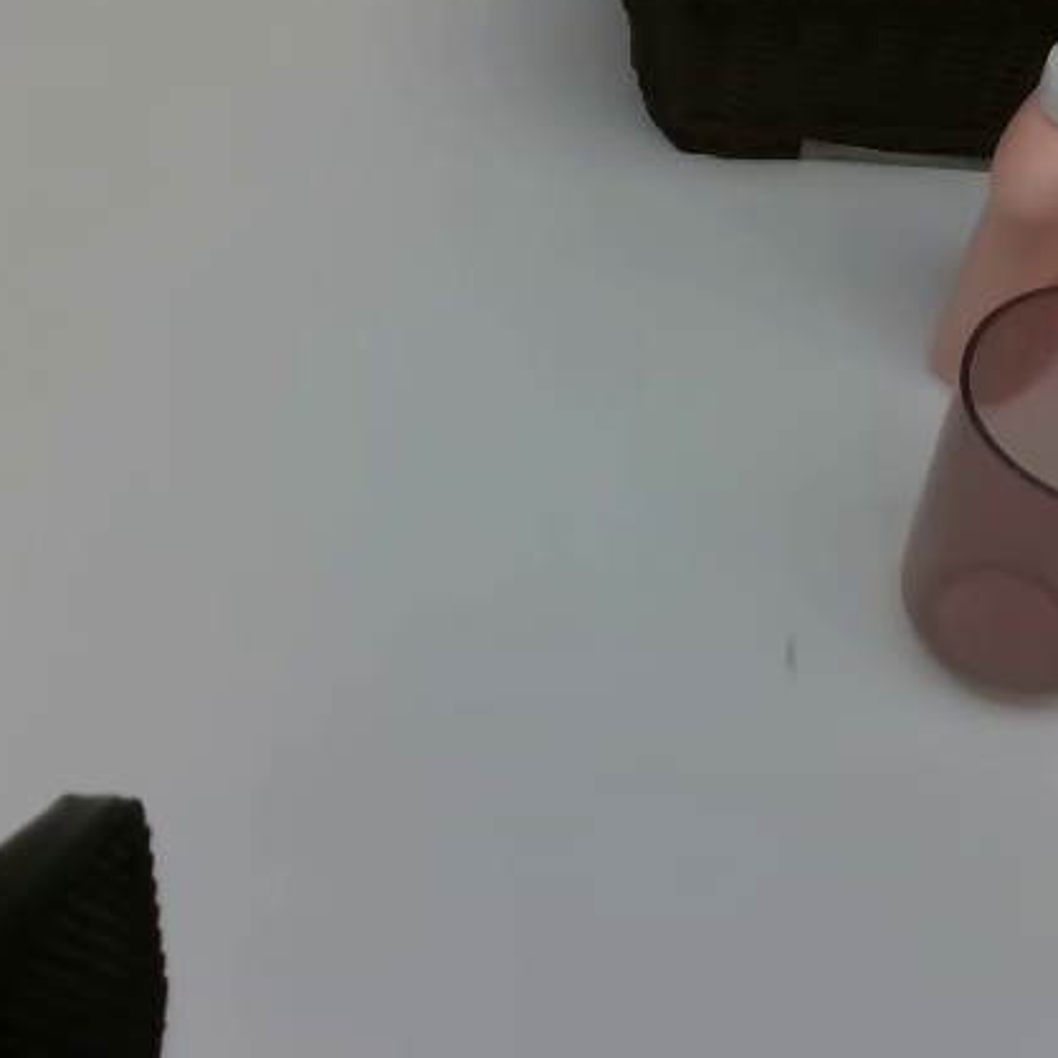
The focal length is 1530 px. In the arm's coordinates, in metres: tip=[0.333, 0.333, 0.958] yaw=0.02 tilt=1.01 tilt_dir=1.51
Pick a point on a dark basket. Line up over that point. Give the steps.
Dark basket: at (975, 21)
Going straight down, the gripper lands: below the picture
Error right in the picture ~ 0.133 m
Error up in the picture ~ 0.324 m
Picture right, in the arm's axes = (cos(yaw), sin(yaw)) = (cos(0.02), sin(0.02)) = (1.000, 0.020)
Picture up, in the arm's axes = (-sin(yaw), cos(yaw)) = (-0.020, 1.000)
Move = error right * picture right + error up * picture up = 0.133 * (1.000, 0.020) + 0.324 * (-0.020, 1.000) = (0.127, 0.327) m
Target = tip + move = (0.333, 0.333) + (0.127, 0.327) = (0.460, 0.660) m
Length of the move = sqrt(0.127**2 + 0.327**2) = 0.351 m
Lined up before moving (within 0.02 m)? 0.351 >= 0.02, so no
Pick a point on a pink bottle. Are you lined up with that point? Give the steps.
Pink bottle: at (1051, 198)
Going straight down, the gripper lands: below the picture
Error right in the picture ~ 0.138 m
Error up in the picture ~ 0.242 m
Picture right, in the arm's axes = (cos(yaw), sin(yaw)) = (cos(0.02), sin(0.02)) = (1.000, 0.020)
Picture up, in the arm's axes = (-sin(yaw), cos(yaw)) = (-0.020, 1.000)
Move = error right * picture right + error up * picture up = 0.138 * (1.000, 0.020) + 0.242 * (-0.020, 1.000) = (0.133, 0.245) m
Target = tip + move = (0.333, 0.333) + (0.133, 0.245) = (0.466, 0.578) m
Length of the move = sqrt(0.133**2 + 0.245**2) = 0.279 m
Lined up (within 0.02 m)? 0.279 >= 0.02, so no
